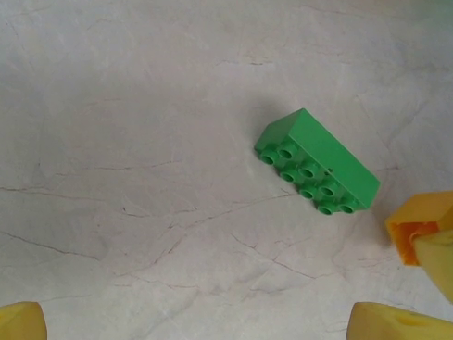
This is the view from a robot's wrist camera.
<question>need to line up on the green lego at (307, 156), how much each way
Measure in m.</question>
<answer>right: 0.057 / up: 0.005</answer>
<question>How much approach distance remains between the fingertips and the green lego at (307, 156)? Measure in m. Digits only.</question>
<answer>0.104</answer>
